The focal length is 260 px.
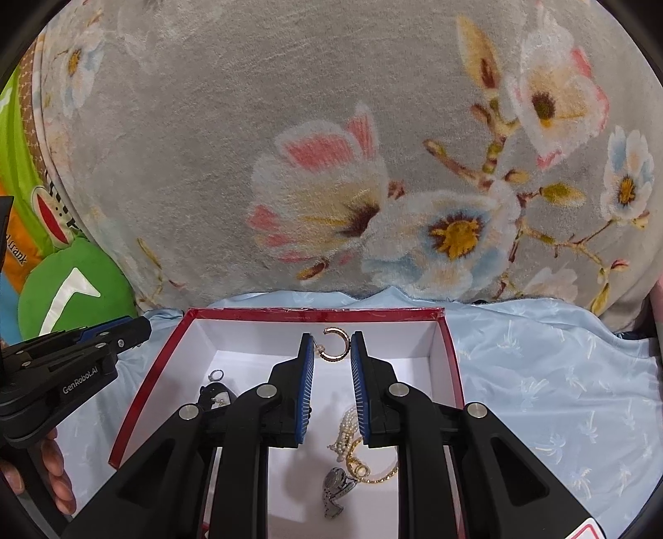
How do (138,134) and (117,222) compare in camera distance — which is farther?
(117,222)

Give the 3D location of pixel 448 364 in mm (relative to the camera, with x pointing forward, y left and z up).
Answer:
(218, -110, -82)

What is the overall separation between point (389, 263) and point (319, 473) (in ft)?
0.89

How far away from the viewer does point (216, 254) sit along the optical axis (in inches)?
13.94

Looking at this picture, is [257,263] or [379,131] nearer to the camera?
[379,131]

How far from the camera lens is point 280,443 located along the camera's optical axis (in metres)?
0.06

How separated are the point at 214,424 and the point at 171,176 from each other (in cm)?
31.9

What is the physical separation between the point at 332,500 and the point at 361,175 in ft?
1.09

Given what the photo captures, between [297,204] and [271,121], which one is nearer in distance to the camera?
[271,121]

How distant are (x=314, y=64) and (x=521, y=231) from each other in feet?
1.01

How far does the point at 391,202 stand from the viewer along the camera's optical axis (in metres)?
0.27

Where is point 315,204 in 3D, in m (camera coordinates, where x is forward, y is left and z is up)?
(0.282, 0.020, 0.084)

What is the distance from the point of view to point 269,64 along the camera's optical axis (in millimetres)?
173

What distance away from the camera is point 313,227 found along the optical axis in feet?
1.00

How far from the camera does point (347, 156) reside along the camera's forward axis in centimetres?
23.8

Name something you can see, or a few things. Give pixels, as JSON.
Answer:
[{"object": "pearl strand", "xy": [346, 427]}, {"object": "gold hoop earring", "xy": [337, 344]}]

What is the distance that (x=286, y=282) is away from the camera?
37.9cm

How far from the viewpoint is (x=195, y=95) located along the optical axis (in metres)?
0.19
